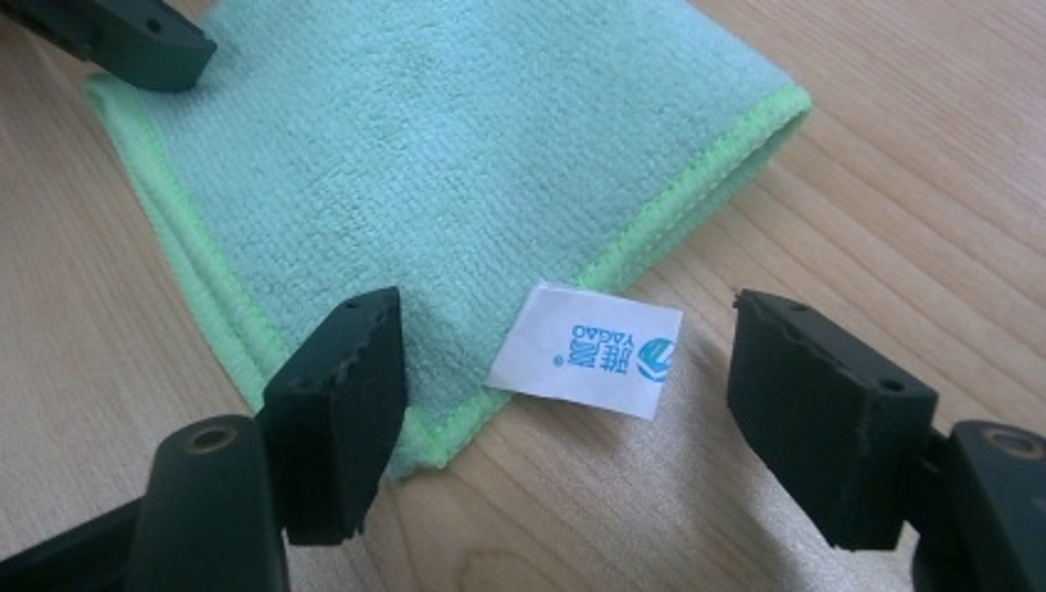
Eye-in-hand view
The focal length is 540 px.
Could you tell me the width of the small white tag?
18mm
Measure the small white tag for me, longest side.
26mm
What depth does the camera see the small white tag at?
85mm
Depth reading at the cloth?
103mm
